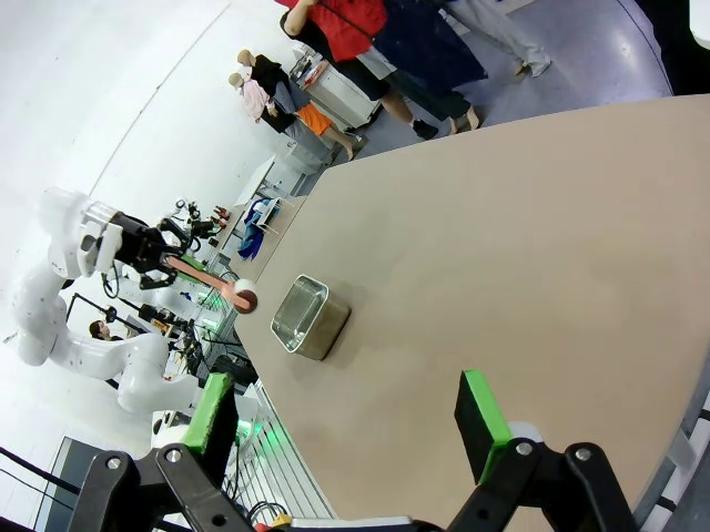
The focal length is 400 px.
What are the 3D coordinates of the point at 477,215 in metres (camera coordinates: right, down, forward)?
(0.163, -0.080, 0.522)

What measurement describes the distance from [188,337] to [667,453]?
2736 millimetres

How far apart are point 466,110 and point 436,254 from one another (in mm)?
2024

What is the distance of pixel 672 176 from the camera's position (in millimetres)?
292

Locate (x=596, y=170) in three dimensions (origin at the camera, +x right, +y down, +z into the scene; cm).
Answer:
(26.5, -11.7, 38.1)

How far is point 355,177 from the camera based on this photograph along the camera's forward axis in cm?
99.7

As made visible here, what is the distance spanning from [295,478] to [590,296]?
2.382 feet

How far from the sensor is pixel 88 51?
3429mm

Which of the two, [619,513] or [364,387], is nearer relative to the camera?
[619,513]

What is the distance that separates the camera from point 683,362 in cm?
22.2

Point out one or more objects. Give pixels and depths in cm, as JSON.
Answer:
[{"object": "table", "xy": [499, 222], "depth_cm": 47.9}]

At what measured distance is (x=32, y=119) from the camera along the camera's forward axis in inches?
128.80

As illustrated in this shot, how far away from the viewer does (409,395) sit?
0.452 metres

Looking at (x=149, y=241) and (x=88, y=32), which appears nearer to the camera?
(x=149, y=241)

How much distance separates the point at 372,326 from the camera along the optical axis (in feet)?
1.948

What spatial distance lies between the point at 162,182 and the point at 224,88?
1.309m

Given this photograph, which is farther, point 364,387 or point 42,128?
point 42,128

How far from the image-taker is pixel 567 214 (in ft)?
1.285
